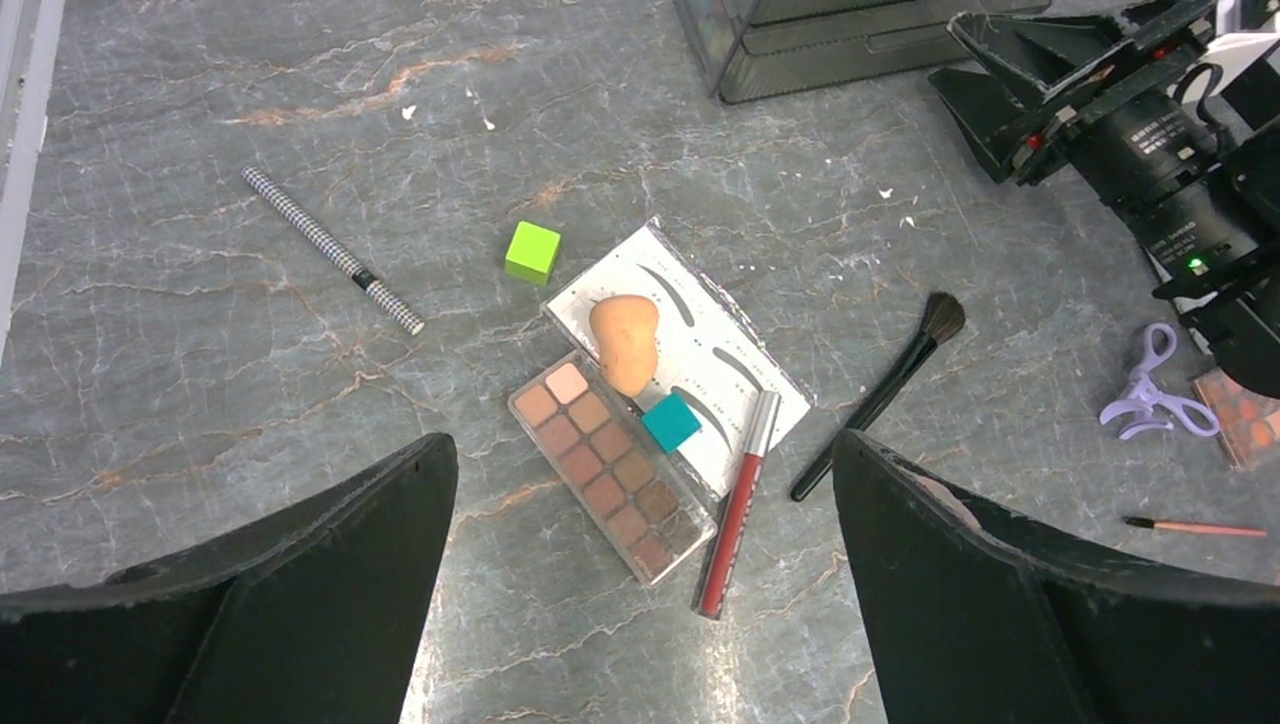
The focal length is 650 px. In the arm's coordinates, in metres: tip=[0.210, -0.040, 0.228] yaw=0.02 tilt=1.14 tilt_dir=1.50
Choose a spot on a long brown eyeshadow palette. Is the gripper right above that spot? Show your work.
Long brown eyeshadow palette: pixel (584, 429)
Where the gripper would land: (569, 494)
Error right in the image ≈ 0.008 m
Error up in the image ≈ 0.036 m
Image right, in the arm's axes = (cos(yaw), sin(yaw)) = (cos(0.02), sin(0.02)) = (1.000, 0.020)
Image up, in the arm's axes = (-sin(yaw), cos(yaw)) = (-0.020, 1.000)
Move = error right × image right + error up × image up = 0.008 × (1.000, 0.020) + 0.036 × (-0.020, 1.000) = (0.007, 0.036) m
Goal = tip + move = (0.210, -0.040) + (0.007, 0.036) = (0.217, -0.004) m
Length of the move = √(0.007² + 0.036²) = 0.037 m
Lined up (within 0.02 m)? 0.037 ≥ 0.02, so no
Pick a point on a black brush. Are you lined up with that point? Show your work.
Black brush: pixel (944, 312)
Where the gripper would land: (569, 494)
Error right in the image ≈ 0.241 m
Error up in the image ≈ 0.116 m
Image right, in the arm's axes = (cos(yaw), sin(yaw)) = (cos(0.02), sin(0.02)) = (1.000, 0.020)
Image up, in the arm's axes = (-sin(yaw), cos(yaw)) = (-0.020, 1.000)
Move = error right × image right + error up × image up = 0.241 × (1.000, 0.020) + 0.116 × (-0.020, 1.000) = (0.239, 0.121) m
Goal = tip + move = (0.210, -0.040) + (0.239, 0.121) = (0.449, 0.081) m
Length of the move = √(0.239² + 0.121²) = 0.268 m
Lined up (within 0.02 m)? 0.268 ≥ 0.02, so no
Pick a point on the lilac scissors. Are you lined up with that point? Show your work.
Lilac scissors: pixel (1144, 398)
Where the gripper would land: (569, 494)
Error right in the image ≈ 0.383 m
Error up in the image ≈ 0.062 m
Image right, in the arm's axes = (cos(yaw), sin(yaw)) = (cos(0.02), sin(0.02)) = (1.000, 0.020)
Image up, in the arm's axes = (-sin(yaw), cos(yaw)) = (-0.020, 1.000)
Move = error right × image right + error up × image up = 0.383 × (1.000, 0.020) + 0.062 × (-0.020, 1.000) = (0.382, 0.070) m
Goal = tip + move = (0.210, -0.040) + (0.382, 0.070) = (0.592, 0.030) m
Length of the move = √(0.382² + 0.070²) = 0.388 m
Lined up (within 0.02 m)? 0.388 ≥ 0.02, so no
